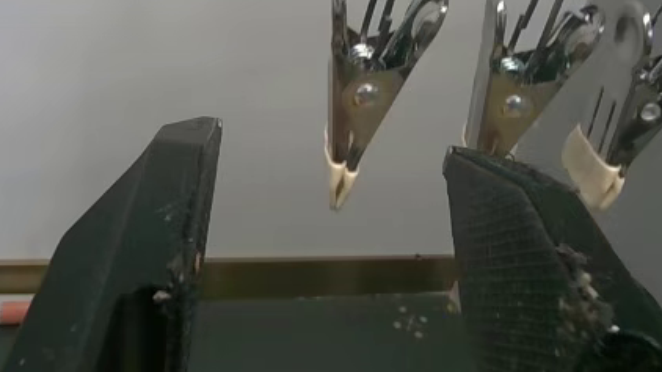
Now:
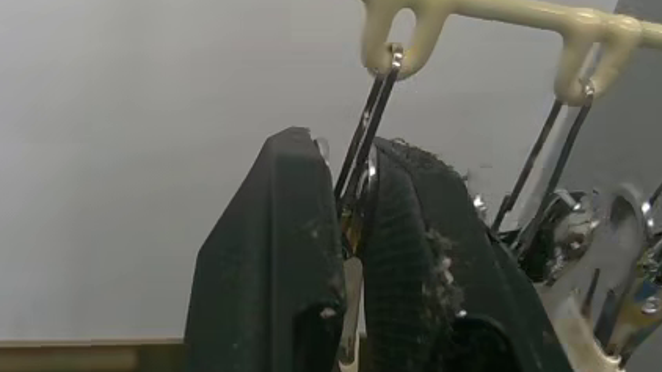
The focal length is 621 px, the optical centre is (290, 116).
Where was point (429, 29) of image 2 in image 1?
moved
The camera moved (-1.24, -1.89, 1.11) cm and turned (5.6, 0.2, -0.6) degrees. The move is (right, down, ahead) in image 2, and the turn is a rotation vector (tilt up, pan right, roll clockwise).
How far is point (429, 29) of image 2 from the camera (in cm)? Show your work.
In image 1: it moved, so can't triangulate
Depth by eye: about 13.1 cm
